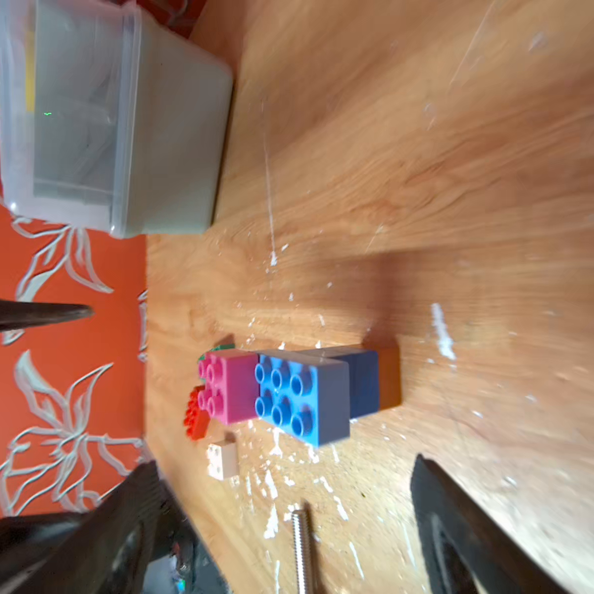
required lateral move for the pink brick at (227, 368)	left
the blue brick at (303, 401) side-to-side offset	right 0.7 centimetres
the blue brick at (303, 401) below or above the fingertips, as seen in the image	above
